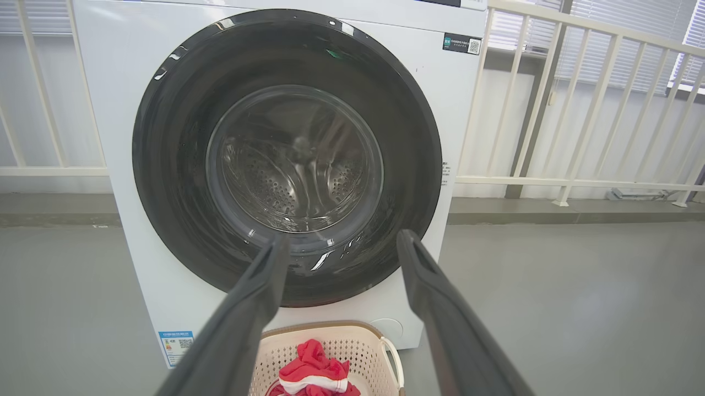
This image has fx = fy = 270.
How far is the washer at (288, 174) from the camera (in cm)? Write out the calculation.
Actual size ≈ 58.9 cm
Endpoints: (110, 174), (455, 174)
Size in the image = 455 − 110 = 345 px
Depth = focal length × actual size ÷ size in the image = 270 × 58.9 ÷ 345 = 46.1 cm
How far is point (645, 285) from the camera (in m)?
1.037
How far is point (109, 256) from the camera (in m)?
0.990
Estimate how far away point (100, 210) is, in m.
1.165
